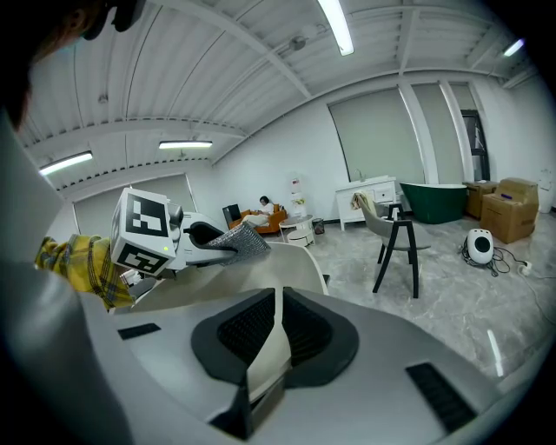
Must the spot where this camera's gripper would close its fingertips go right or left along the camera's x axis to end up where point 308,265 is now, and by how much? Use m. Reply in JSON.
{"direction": "right", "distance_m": 0.049}

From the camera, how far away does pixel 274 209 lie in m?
3.341

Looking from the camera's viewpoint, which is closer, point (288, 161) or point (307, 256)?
point (307, 256)

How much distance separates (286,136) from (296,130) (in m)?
0.277

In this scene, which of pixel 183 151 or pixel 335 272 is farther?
pixel 183 151

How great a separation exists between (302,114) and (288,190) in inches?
70.90

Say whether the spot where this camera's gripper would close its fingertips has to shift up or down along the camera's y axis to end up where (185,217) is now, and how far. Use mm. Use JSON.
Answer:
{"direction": "up", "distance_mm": 63}

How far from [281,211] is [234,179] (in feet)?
6.575

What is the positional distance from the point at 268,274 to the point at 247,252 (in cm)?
6.6

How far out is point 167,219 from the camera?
0.451ft

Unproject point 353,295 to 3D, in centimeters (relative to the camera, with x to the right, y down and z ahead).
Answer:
(62.7, 60.5, 94.6)

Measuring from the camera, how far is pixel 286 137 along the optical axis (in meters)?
2.743

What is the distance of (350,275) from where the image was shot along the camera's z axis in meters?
1.184

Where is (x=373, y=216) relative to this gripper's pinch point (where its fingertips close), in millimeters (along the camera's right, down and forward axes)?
(657, -100, 688)

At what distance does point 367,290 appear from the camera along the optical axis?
927 mm

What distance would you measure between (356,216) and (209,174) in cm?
462.6

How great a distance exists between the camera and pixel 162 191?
308.6cm

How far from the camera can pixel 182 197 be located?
3.590m

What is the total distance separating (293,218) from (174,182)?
385.8cm

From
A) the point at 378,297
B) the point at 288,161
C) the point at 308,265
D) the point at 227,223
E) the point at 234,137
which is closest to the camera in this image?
the point at 308,265

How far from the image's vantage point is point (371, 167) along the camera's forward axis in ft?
7.013

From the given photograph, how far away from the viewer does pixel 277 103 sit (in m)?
2.255

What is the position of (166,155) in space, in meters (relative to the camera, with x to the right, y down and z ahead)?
(-3.011, -1.834, 2.638)

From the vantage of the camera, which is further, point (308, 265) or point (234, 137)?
point (234, 137)

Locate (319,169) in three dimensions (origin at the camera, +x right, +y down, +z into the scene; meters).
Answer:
(0.861, -1.168, 2.627)

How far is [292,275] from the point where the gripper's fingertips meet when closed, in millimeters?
104

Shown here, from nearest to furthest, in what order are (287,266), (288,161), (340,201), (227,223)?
(287,266)
(340,201)
(288,161)
(227,223)
